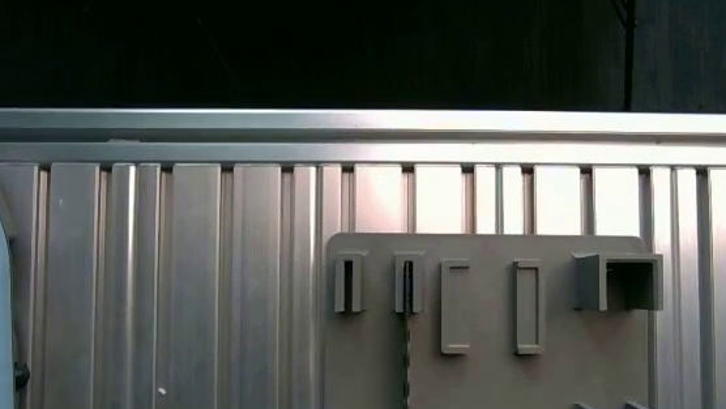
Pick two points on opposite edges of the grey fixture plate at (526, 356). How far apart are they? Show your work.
Actual size ≈ 20.7 cm
Edges: (324, 401), (647, 403)
Size in the image = √((647 − 324)² + (403 − 401)²) = 323 px
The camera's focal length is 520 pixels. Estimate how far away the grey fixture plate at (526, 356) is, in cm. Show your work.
Distance from the camera = focal length × actual size / size in the image = 520 × 20.7 / 323 = 33.3 cm
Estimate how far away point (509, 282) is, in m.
0.33
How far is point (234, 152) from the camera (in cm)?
33.8
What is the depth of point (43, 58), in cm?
116.2
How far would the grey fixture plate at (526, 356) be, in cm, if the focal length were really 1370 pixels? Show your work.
Distance from the camera = focal length × actual size / size in the image = 1370 × 20.7 / 323 = 87.8 cm
